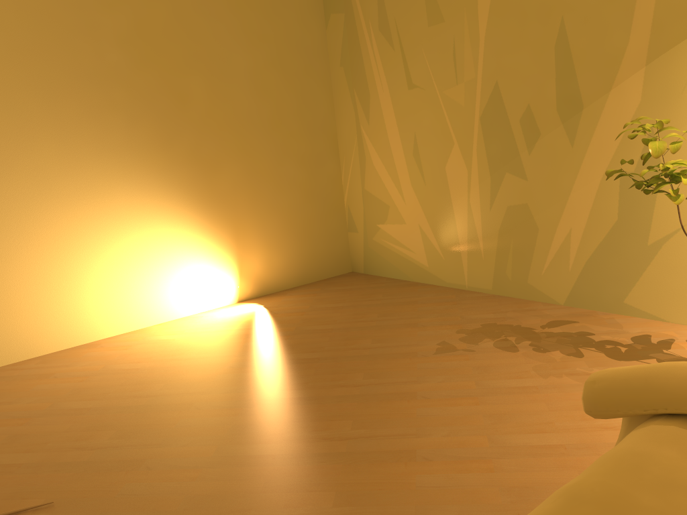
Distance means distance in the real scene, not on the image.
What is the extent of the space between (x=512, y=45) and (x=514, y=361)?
1.48m

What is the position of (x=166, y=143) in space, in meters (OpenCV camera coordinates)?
(-0.96, -0.62, 3.23)

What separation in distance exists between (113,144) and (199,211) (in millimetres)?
582

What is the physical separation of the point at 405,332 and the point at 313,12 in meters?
2.20

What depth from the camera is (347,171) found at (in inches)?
154

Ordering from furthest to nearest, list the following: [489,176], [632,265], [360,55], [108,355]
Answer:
[360,55] → [489,176] → [108,355] → [632,265]

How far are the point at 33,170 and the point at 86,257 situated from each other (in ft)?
1.59

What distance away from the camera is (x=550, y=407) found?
1821mm

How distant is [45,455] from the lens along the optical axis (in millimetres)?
1869

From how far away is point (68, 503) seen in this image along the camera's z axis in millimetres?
1579

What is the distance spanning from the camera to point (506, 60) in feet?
9.18

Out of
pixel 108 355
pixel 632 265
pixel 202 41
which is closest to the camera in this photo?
pixel 632 265

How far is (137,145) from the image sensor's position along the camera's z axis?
3137mm

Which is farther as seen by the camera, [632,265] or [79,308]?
[79,308]

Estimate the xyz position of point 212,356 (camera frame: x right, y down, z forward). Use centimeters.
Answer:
(-58, 44, 264)

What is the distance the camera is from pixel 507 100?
2.84 meters

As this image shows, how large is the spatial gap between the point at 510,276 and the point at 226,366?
1.49m

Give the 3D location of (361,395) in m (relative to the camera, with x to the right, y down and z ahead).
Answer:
(0.06, 0.48, 2.05)

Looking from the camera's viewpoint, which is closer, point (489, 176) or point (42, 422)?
point (42, 422)

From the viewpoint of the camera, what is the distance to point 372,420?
6.13 ft

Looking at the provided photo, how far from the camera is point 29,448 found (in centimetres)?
193

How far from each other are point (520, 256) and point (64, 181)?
2.29 metres

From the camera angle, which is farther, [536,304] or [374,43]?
[374,43]
